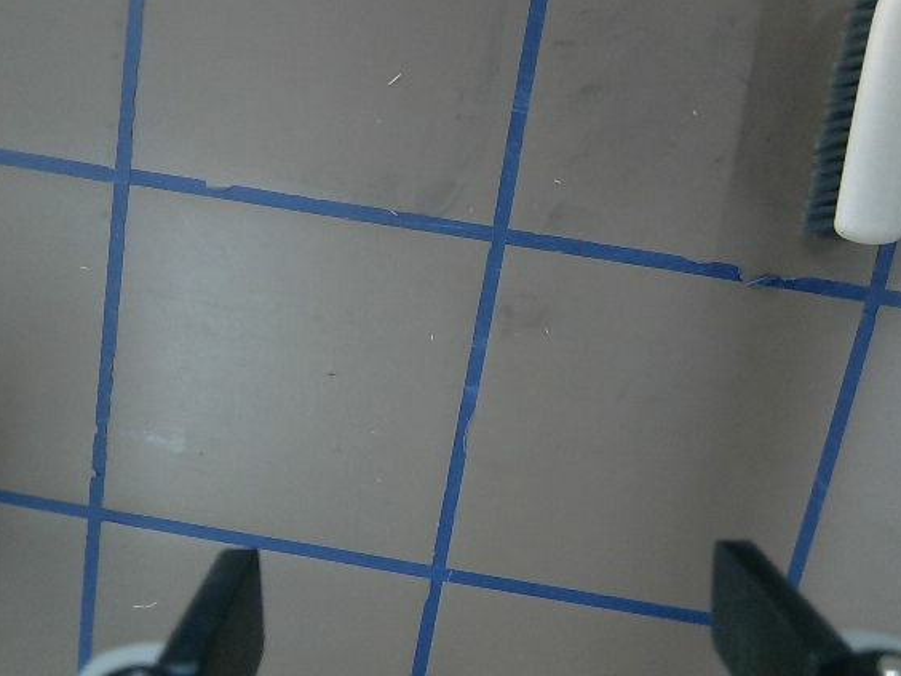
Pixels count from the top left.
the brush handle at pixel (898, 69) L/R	right
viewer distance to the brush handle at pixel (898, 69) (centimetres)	37.8
